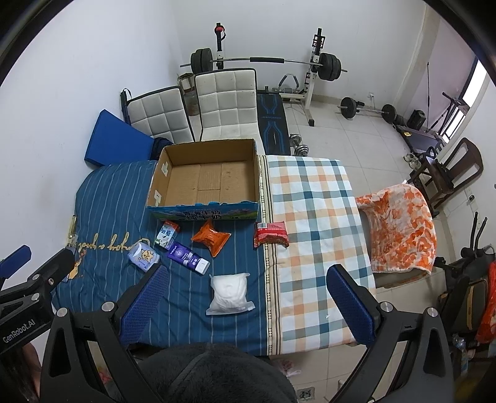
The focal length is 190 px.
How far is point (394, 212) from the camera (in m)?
0.61
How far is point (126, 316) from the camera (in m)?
0.07
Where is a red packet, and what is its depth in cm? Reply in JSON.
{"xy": [270, 235], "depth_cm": 54.8}
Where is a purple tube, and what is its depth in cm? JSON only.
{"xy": [188, 259], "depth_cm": 53.6}
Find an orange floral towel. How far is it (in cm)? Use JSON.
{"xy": [400, 229], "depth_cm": 57.7}
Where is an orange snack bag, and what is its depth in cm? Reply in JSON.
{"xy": [211, 237], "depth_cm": 54.0}
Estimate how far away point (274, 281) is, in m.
0.52
